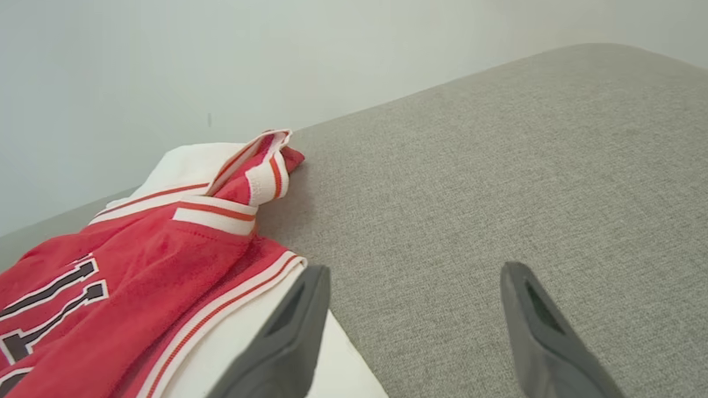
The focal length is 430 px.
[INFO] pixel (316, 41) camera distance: 59.2 centimeters
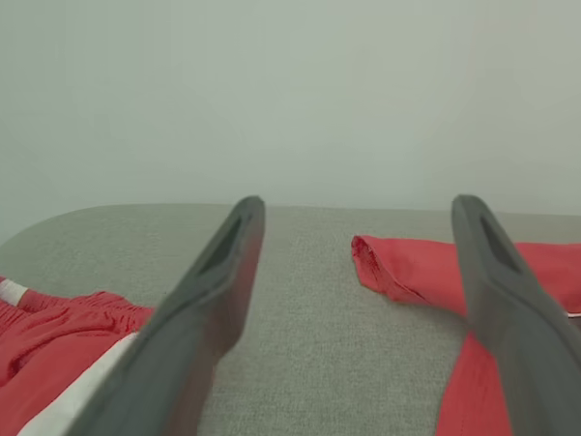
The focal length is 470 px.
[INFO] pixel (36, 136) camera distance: 67.9 centimeters
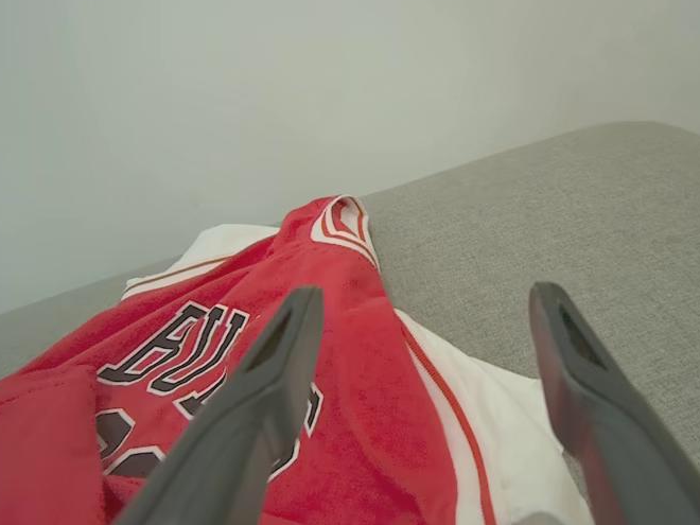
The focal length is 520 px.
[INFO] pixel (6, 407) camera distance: 28.3 centimeters
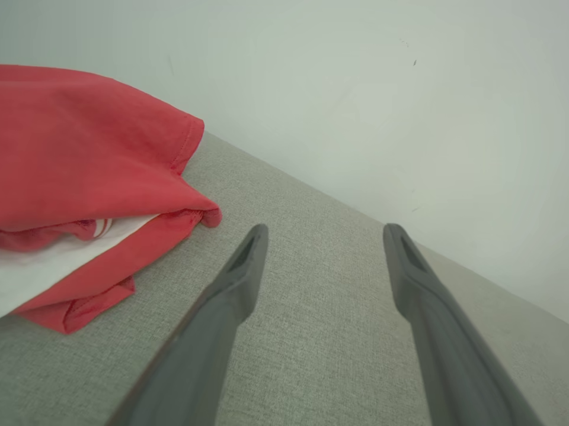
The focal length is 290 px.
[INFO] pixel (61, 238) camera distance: 17.9 centimeters
